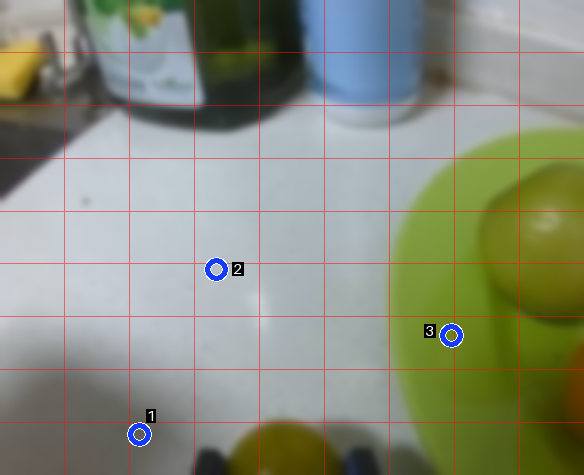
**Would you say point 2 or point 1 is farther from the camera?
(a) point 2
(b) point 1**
a

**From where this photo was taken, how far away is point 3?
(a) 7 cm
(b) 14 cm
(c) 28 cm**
b

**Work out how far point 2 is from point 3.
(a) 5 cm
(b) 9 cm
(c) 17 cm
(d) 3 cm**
b

